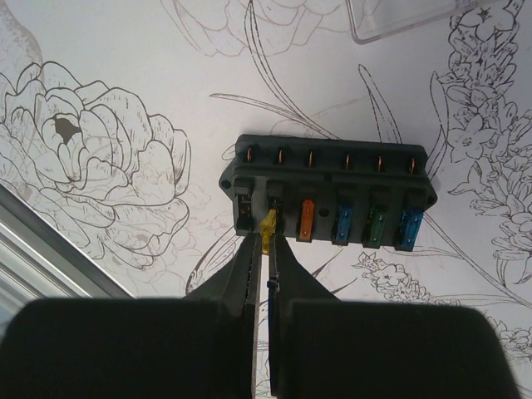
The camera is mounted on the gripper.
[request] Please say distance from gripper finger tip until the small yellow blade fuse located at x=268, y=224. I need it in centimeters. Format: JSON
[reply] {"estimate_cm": 1.2}
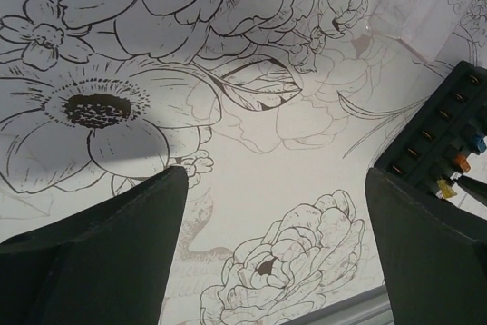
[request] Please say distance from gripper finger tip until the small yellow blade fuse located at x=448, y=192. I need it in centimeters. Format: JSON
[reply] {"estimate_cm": 14.5}
